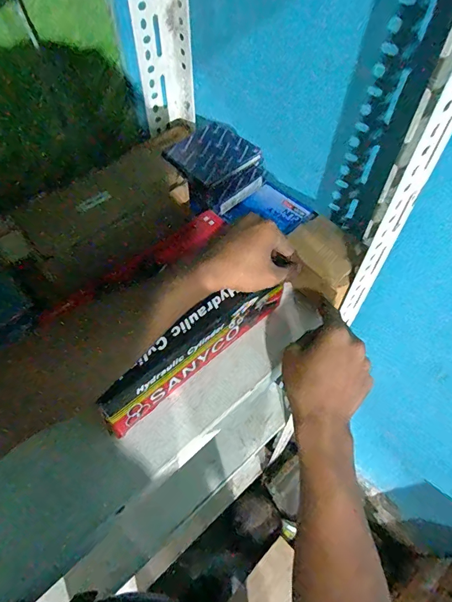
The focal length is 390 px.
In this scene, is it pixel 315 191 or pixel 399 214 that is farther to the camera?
pixel 315 191

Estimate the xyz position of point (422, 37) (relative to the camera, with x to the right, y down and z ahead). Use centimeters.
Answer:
(16.8, -22.6, 33.4)

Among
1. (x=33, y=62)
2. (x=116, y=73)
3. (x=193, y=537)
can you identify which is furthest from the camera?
(x=193, y=537)

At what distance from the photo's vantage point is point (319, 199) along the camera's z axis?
54.1 centimetres

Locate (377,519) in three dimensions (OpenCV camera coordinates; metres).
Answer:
(0.391, 0.563, 1.006)

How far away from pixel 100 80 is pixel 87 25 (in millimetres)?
64

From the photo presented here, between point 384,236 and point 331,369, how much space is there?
15.1 cm

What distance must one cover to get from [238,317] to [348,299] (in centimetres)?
14.3

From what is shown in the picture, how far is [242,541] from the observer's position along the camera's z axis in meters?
1.154

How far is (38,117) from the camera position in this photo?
1.690 ft

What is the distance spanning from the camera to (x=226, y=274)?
0.422 m

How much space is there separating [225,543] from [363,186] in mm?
1117

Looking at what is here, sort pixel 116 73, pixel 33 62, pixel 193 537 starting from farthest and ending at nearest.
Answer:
pixel 193 537 > pixel 116 73 > pixel 33 62

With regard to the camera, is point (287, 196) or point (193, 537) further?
point (193, 537)

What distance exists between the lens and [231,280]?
1.403 ft

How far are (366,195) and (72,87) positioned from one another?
405mm

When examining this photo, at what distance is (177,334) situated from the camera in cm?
43.1

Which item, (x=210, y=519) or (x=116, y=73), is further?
(x=210, y=519)

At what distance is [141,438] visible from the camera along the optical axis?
1.436 ft

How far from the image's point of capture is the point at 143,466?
0.422 metres

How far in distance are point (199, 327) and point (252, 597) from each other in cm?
98.2

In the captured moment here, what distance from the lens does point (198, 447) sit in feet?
1.498

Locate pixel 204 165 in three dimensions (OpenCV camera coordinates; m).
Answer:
(-0.031, -0.195, 0.562)
